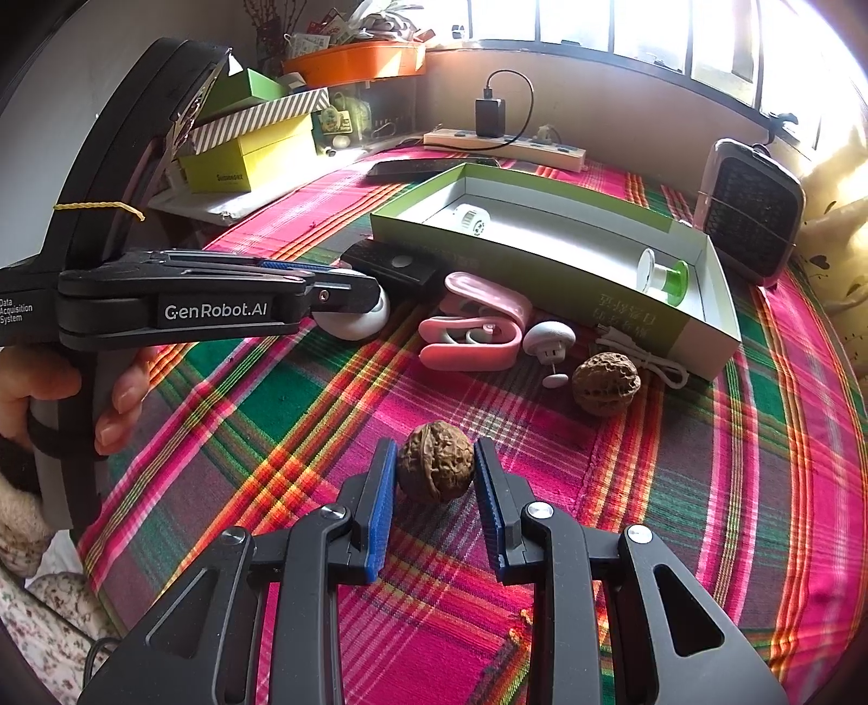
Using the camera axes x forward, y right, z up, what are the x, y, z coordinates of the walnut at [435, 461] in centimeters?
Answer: (10.6, 0.1, -3.2)
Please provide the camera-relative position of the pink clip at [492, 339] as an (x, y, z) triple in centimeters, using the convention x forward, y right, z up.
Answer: (15.9, 2.9, 1.2)
